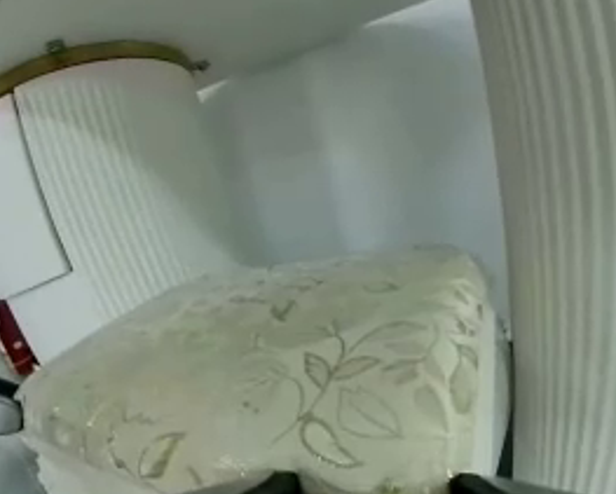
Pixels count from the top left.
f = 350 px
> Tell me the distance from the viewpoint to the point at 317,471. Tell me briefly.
Depth: 0.091 m.
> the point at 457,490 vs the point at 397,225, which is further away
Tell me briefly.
The point at 397,225 is further.
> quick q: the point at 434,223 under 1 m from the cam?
Yes.
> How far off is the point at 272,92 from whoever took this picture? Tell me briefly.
0.668 m from the camera.
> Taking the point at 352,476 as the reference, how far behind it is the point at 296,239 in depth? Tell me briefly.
Estimated 0.683 m.
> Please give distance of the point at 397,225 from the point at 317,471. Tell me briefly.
approx 0.625 m
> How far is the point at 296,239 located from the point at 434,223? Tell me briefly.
approx 0.293 m
